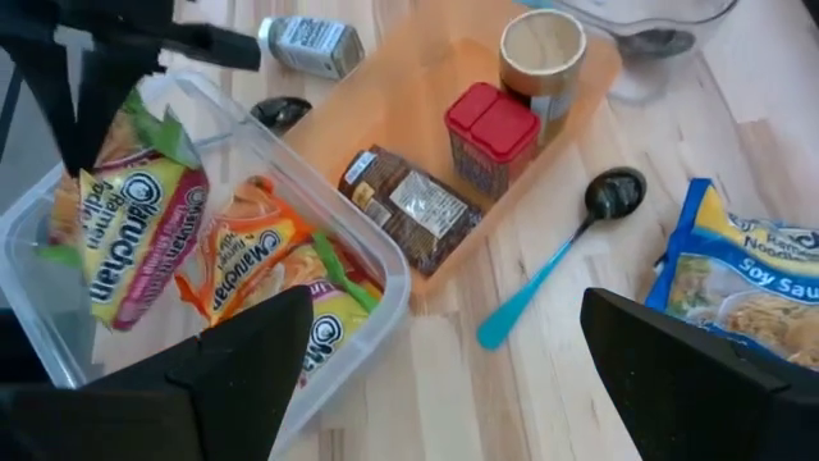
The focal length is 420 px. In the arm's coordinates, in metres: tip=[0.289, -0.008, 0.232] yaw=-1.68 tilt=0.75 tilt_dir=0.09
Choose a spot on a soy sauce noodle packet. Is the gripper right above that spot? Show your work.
Soy sauce noodle packet: at (742, 274)
Where the gripper would land: (478, 364)
Gap right in the picture ≈ 0.183 m
Gap up in the picture ≈ 0.053 m
Picture right, in the arm's axes = (cos(yaw), sin(yaw)) = (cos(-1.68), sin(-1.68)) = (-0.109, -0.994)
Picture up, in the arm's axes = (-sin(yaw), cos(yaw)) = (0.994, -0.109)
Move = gap right × picture right + gap up × picture up = 0.183 × (-0.109, -0.994) + 0.053 × (0.994, -0.109) = (0.033, -0.188) m
Goal = tip + move = (0.289, -0.008) + (0.033, -0.188) = (0.322, -0.196) m
Length of the move = √(0.033² + (-0.188)²) = 0.191 m
Lined up (within 0.02 m)? 0.191 ≥ 0.02, so no
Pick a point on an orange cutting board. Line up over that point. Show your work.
Orange cutting board: at (422, 128)
Where the gripper would land: (478, 364)
Gap right in the picture ≈ -0.042 m
Gap up in the picture ≈ 0.227 m
Picture right, in the arm's axes = (cos(yaw), sin(yaw)) = (cos(-1.68), sin(-1.68)) = (-0.109, -0.994)
Picture up, in the arm's axes = (-sin(yaw), cos(yaw)) = (0.994, -0.109)
Move = gap right × picture right + gap up × picture up = -0.042 × (-0.109, -0.994) + 0.227 × (0.994, -0.109) = (0.230, 0.017) m
Goal = tip + move = (0.289, -0.008) + (0.230, 0.017) = (0.519, 0.009) m
Length of the move = √(0.230² + 0.017²) = 0.231 m
Lined up to begin with (within 0.02 m)? 0.231 ≥ 0.02, so no
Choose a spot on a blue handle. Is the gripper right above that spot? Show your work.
Blue handle: at (516, 310)
Where the gripper would land: (478, 364)
Gap right in the picture ≈ 0.033 m
Gap up in the picture ≈ 0.041 m
Picture right, in the arm's axes = (cos(yaw), sin(yaw)) = (cos(-1.68), sin(-1.68)) = (-0.109, -0.994)
Picture up, in the arm's axes = (-sin(yaw), cos(yaw)) = (0.994, -0.109)
Move = gap right × picture right + gap up × picture up = 0.033 × (-0.109, -0.994) + 0.041 × (0.994, -0.109) = (0.037, -0.037) m
Goal = tip + move = (0.289, -0.008) + (0.037, -0.037) = (0.326, -0.045) m
Length of the move = √(0.037² + (-0.037)²) = 0.052 m
Lined up (within 0.02 m)? 0.052 ≥ 0.02, so no
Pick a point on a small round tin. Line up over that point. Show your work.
Small round tin: at (544, 50)
Where the gripper would land: (478, 364)
Gap right in the picture ≈ 0.061 m
Gap up in the picture ≈ 0.203 m
Picture right, in the arm's axes = (cos(yaw), sin(yaw)) = (cos(-1.68), sin(-1.68)) = (-0.109, -0.994)
Picture up, in the arm's axes = (-sin(yaw), cos(yaw)) = (0.994, -0.109)
Move = gap right × picture right + gap up × picture up = 0.061 × (-0.109, -0.994) + 0.203 × (0.994, -0.109) = (0.195, -0.083) m
Goal = tip + move = (0.289, -0.008) + (0.195, -0.083) = (0.484, -0.091) m
Length of the move = √(0.195² + (-0.083)²) = 0.212 m
Lined up to begin with (within 0.02 m)? 0.212 ≥ 0.02, so no
